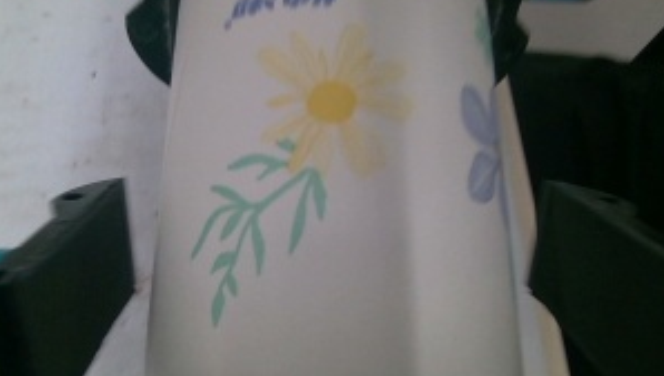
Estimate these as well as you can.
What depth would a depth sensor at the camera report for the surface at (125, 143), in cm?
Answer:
The surface at (125, 143) is at a depth of 22.5 centimeters.
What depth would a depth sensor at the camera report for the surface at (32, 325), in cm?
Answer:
The surface at (32, 325) is at a depth of 6.3 centimeters.
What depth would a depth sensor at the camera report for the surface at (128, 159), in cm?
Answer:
The surface at (128, 159) is at a depth of 22.3 centimeters.
